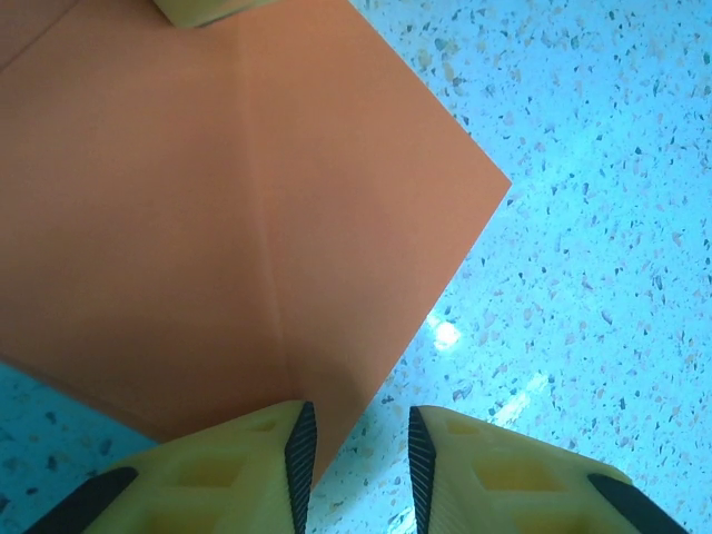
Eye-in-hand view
> For a straight-on approach to the orange-red paper sheet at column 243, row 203, what lateral and vertical repositioning does the gripper need first (centimeters)?
Shift it 2.4 centimetres left and 4.5 centimetres up.
> Along the gripper's forward direction, how far do the fingertips have left to the orange-red paper sheet (centimeters)?
1.5 centimetres more.
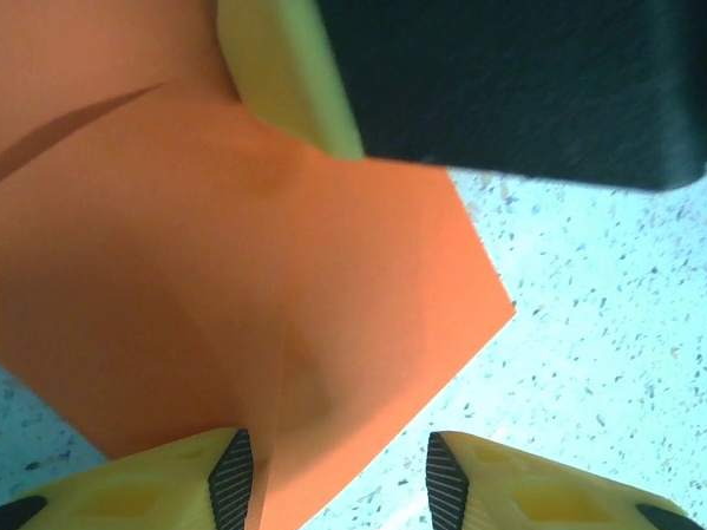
> For a straight-on approach to the orange-red paper sheet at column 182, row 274, what lateral and vertical repositioning does the gripper need first (centimeters)?
Shift it 3.0 centimetres left and 3.4 centimetres up.
> Along the gripper's forward direction, how far do the fingertips have left to the orange-red paper sheet (centimeters)?
1.1 centimetres more.
